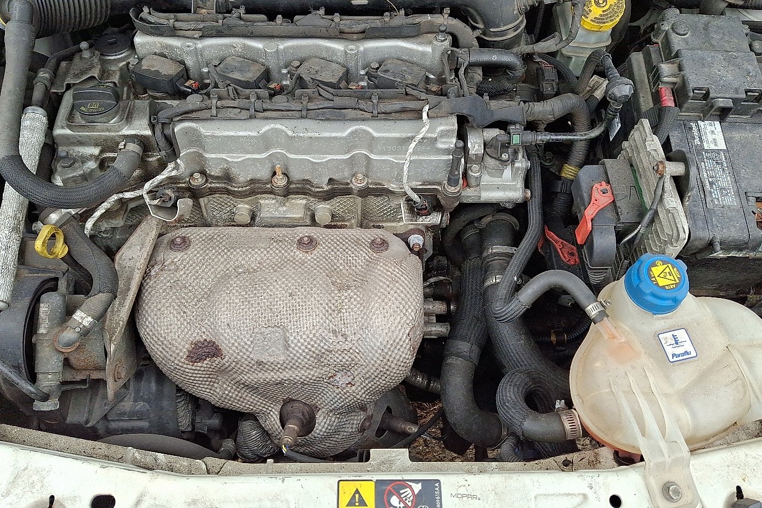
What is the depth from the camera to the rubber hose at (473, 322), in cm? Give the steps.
Edges: (466, 225), (491, 446)
Physical size across the view ≈ 28.4 cm
Apparent size = sqrt((491 - 466)^2 + (446 - 225)^2) = 222 px
Focal length ≈ 640 px
Depth = focal length * physical size / apparent size = 640 * 28.4 / 222 = 81.9 cm
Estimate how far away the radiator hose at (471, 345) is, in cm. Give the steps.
Edges: (467, 225), (492, 446)
Physical size across the view ≈ 28.4 cm
Apparent size = sqrt((492 - 467)^2 + (446 - 225)^2) = 222 px
Depth = focal length * physical size / apparent size = 640 * 28.4 / 222 = 81.9 cm
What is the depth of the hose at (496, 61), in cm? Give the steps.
Edges: (468, 50), (524, 71)
Physical size across the view ≈ 7.8 cm
Apparent size = sqrt((524 - 468)^2 + (71 - 50)^2) = 60 px
Depth = focal length * physical size / apparent size = 640 * 7.8 / 60 = 83.2 cm
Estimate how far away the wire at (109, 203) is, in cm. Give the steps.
Edges: (85, 224), (184, 167)
Physical size across the view ≈ 13.9 cm
Apparent size = sqrt((184 - 85)^2 + (224 - 167)^2) = 114 px
Depth = focal length * physical size / apparent size = 640 * 13.9 / 114 = 78.0 cm
